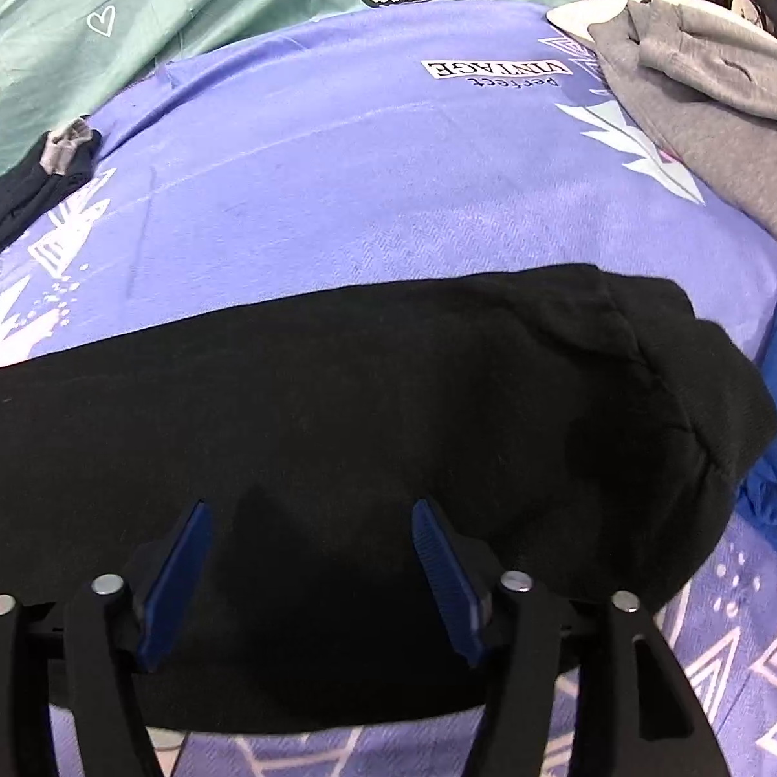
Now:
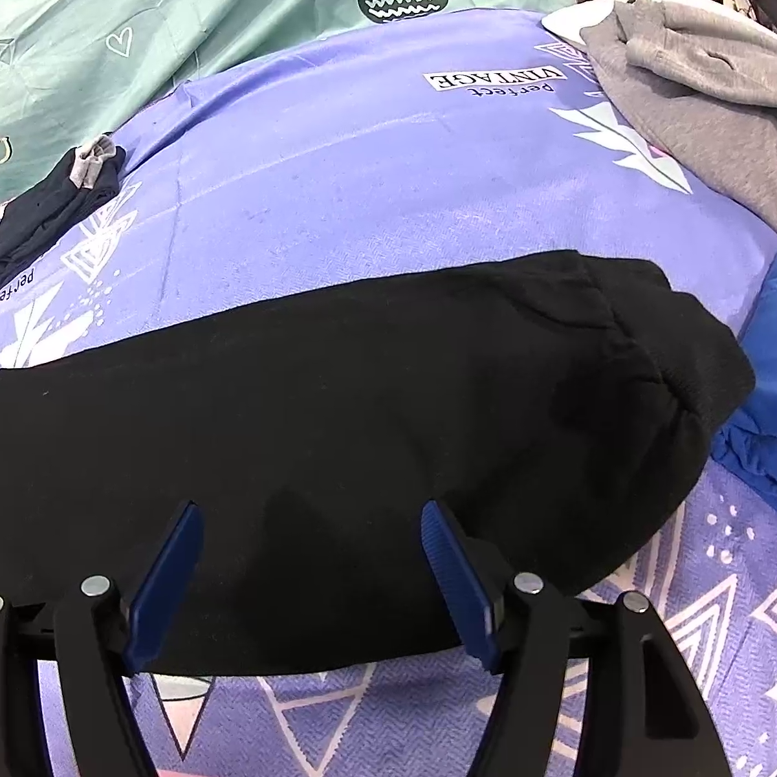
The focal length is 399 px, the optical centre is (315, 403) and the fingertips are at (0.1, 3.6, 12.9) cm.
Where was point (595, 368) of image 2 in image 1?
[617, 408]
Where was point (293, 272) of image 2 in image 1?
[273, 274]
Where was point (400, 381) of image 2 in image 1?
[395, 411]
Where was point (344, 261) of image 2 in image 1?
[331, 263]
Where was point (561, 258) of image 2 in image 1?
[579, 274]
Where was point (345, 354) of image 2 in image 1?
[331, 375]
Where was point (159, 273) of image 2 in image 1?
[128, 270]
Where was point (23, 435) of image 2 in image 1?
out of view
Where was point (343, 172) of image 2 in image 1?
[333, 163]
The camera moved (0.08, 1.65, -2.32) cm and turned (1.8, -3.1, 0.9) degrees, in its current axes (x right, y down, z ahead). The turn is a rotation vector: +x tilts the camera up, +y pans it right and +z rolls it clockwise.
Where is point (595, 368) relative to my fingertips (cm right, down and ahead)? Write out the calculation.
Same point in image 1: (617, 408)
Lens distortion: too large to triangulate
Estimated depth ≈ 12.3 cm
Right of the camera ≈ 10.6 cm
Down from the camera ≈ -1.3 cm
Offset = (right, down, depth) − fingertips = (10.6, -1.3, 12.3) − (0.1, 3.6, 12.9) = (10.5, -4.9, -0.6) cm
Would the fingertips close on that exact spot? no
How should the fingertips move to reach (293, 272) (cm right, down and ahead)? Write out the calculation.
Same point in image 1: (273, 274)
Lens distortion: small
Without the rotation = (273, 274) rotated by (-1.8, 3.1, -0.9) degrees = (293, 289)
Parallax in y = 289 − 272 = 17 px
Pixels from centre = 289 − 403 = -114 px
Depth = (focal length × move down − pixels from centre × move ahead) / parallax = (399 × 1.65 − (-114) × (-2.32)) / 17 = (658.35 − 264.48) / 17 = 393.87 / 17 = 23.2 cm
Right of the camera ≈ -1.3 cm
Down from the camera ≈ -8.0 cm
Offset = (right, down, depth) − fingertips = (-1.3, -8.0, 23.2) − (0.1, 3.6, 12.9) = (-1.4, -11.6, 10.3) cm
Would the fingertips close on that exact spot? no
